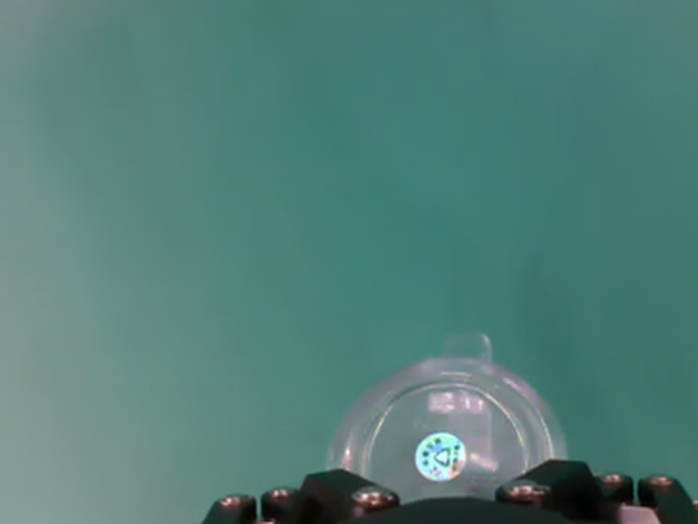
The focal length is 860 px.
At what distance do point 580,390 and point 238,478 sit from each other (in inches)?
6.66

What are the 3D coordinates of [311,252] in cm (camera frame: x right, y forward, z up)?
(-1.8, 42.6, 0.5)

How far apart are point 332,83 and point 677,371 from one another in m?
0.217

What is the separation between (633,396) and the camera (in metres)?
0.400

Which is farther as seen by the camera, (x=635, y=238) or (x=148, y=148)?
(x=148, y=148)

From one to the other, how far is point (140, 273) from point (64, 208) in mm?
50

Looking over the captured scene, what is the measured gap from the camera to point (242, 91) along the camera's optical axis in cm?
43.3

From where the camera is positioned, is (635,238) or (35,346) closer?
(635,238)

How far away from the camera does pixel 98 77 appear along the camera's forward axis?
445 mm

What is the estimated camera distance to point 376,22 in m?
0.424

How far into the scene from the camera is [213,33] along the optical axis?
437mm

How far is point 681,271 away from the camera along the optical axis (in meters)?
0.398

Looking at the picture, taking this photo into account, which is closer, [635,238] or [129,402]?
[635,238]

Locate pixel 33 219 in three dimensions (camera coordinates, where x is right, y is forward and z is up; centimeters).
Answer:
(-15.3, 44.8, 2.1)

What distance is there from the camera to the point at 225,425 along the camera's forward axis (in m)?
0.430

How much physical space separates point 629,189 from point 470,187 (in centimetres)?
7.7

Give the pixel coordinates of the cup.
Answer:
(447, 415)

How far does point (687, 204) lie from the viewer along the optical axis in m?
0.398
